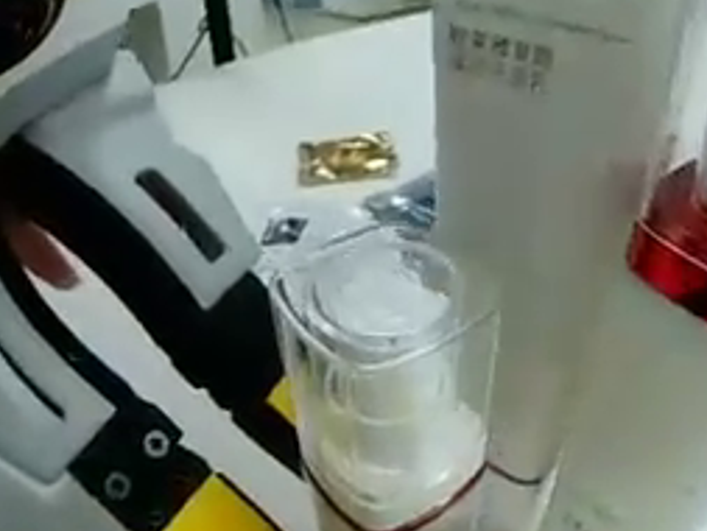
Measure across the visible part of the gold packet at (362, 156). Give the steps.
Real span ≈ 6.7 cm
Opposite edges: (298, 162), (399, 154)
Span in the image = √((399 − 298)² + (162 − 154)²) = 101 px
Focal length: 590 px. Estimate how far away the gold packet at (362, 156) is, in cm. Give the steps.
Depth = focal length × real span / span in the image = 590 × 6.7 / 101 = 39.1 cm
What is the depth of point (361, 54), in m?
0.568
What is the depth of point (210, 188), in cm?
13.2
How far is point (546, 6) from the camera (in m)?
0.089
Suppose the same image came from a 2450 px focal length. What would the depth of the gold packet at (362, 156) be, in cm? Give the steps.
Depth = focal length × real span / span in the image = 2450 × 6.7 / 101 = 162.5 cm
